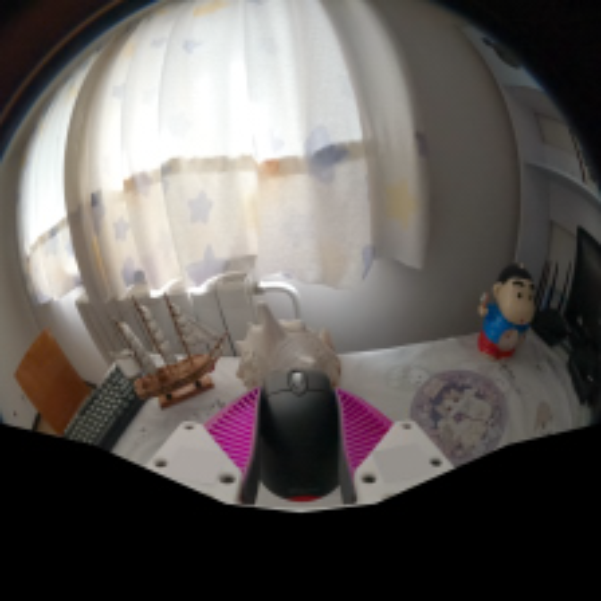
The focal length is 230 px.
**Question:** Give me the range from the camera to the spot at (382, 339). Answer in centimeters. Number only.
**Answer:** 78

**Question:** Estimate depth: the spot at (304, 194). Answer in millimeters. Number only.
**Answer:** 489

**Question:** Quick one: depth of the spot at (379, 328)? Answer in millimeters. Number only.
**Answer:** 754

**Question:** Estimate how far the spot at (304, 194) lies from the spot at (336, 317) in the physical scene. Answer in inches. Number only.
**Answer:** 16

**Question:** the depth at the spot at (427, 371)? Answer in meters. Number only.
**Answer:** 0.43

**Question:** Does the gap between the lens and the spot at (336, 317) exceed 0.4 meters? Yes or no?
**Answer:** Yes.

